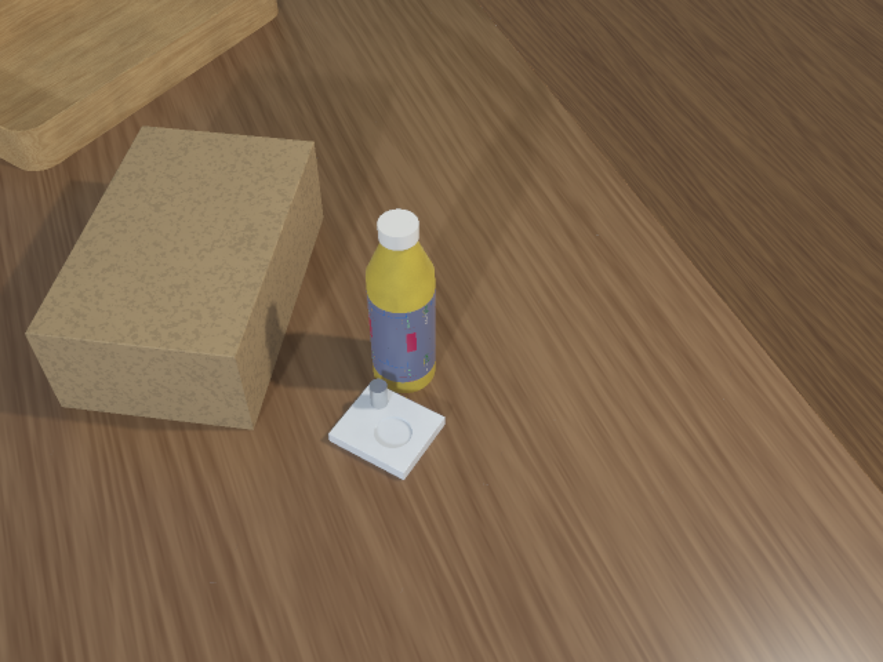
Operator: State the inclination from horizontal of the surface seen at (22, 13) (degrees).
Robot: 90
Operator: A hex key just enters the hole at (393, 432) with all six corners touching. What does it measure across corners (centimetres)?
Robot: 3
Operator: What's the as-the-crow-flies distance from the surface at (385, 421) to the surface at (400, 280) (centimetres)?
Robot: 13
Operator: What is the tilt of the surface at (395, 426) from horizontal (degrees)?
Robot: 1
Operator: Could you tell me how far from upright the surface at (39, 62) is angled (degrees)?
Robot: 90
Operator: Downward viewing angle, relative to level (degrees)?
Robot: 49
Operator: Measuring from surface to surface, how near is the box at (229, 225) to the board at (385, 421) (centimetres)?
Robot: 6
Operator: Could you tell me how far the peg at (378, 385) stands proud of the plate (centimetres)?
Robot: 2
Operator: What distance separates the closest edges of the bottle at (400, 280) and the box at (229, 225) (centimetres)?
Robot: 8
